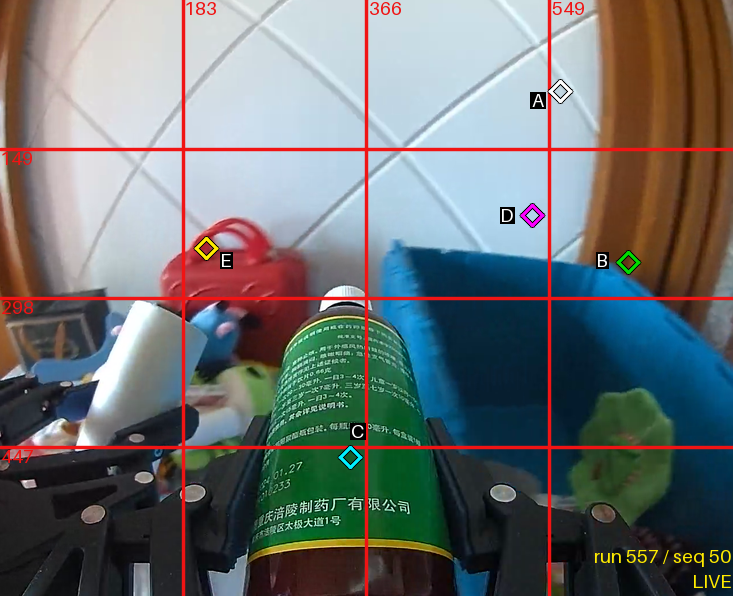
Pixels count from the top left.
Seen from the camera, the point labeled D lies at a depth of 71 cm.
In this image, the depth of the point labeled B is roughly 64 cm.
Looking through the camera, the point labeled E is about 62 cm away.
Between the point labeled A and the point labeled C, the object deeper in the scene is the point labeled A.
